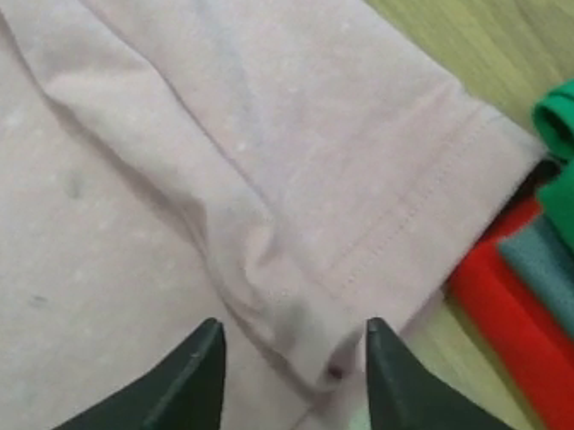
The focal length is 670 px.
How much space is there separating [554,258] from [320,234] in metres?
0.064

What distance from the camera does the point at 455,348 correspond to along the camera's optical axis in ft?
0.607

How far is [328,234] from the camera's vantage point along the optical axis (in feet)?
0.622

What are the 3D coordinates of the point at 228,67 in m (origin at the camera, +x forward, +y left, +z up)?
(0.201, 0.017, 0.043)

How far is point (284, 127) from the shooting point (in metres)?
0.197

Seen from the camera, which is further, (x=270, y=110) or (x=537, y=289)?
(x=270, y=110)

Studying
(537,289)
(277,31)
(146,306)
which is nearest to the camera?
(537,289)

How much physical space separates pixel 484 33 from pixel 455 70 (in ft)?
0.057

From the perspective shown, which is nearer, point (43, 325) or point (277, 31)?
point (43, 325)

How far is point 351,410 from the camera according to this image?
0.178 m

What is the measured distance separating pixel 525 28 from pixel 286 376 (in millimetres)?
135

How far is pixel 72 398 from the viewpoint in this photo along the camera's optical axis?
6.76 inches

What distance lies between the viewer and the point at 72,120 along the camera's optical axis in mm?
192

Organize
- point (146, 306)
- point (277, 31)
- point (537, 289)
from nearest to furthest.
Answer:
point (537, 289)
point (146, 306)
point (277, 31)

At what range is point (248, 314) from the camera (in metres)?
0.180

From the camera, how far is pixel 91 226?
0.184 meters

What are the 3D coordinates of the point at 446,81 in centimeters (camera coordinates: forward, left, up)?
(20.5, -4.9, 4.1)

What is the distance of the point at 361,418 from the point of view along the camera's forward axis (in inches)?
6.99

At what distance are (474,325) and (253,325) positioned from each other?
2.45 inches

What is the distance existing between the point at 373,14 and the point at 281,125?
47 millimetres

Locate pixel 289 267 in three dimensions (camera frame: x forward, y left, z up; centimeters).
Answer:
(18.4, -0.1, -1.4)

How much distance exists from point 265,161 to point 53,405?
0.283ft

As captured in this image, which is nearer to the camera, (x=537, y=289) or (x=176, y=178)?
(x=537, y=289)
